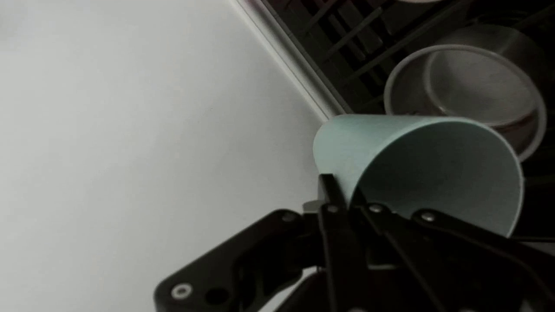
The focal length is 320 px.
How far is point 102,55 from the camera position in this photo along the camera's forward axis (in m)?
0.47

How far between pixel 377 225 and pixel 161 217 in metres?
0.42

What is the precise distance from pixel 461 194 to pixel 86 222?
44.8cm

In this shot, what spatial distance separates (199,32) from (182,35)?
0.03 meters

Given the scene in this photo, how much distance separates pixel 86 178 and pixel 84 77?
0.473 feet

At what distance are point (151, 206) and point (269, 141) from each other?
0.733 ft

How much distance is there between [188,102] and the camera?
0.52m

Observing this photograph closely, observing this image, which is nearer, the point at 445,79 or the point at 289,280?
the point at 289,280

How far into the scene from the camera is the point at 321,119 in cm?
62.5

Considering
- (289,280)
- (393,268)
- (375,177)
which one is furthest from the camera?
(375,177)

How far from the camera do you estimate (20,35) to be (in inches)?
16.73

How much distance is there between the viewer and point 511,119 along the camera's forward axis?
1.176 ft

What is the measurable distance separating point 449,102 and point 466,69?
55 mm

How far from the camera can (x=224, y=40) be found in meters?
0.55

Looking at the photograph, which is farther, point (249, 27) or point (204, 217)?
point (249, 27)

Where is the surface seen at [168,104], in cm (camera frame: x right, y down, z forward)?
(-17.5, -8.4, 50.0)

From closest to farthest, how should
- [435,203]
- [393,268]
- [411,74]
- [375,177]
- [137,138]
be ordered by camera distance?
1. [393,268]
2. [435,203]
3. [375,177]
4. [411,74]
5. [137,138]

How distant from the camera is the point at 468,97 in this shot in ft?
1.32

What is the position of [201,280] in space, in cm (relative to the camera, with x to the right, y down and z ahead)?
(-2.2, 3.4, 8.8)

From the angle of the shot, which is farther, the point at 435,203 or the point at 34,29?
the point at 34,29

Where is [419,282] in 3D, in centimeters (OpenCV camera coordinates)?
(3.6, 3.2, 8.2)

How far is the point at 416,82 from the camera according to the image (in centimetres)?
41.2

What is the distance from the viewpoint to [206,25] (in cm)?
54.2
